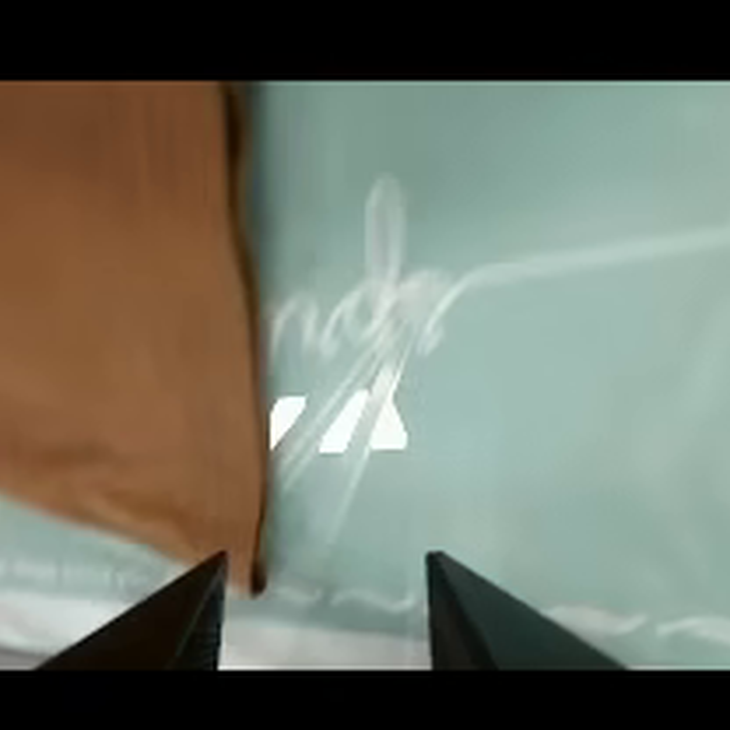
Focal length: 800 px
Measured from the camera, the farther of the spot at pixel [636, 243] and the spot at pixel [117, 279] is the spot at pixel [117, 279].
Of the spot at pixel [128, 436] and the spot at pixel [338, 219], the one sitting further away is the spot at pixel [128, 436].
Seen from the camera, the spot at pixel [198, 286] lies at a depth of 23.8cm.
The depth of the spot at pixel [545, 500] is 23.4cm.
